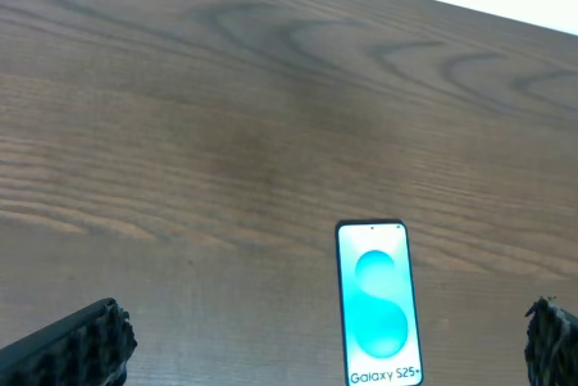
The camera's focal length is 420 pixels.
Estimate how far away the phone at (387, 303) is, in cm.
43.7
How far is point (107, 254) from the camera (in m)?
0.372
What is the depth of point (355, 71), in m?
0.491
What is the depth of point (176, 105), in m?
0.427
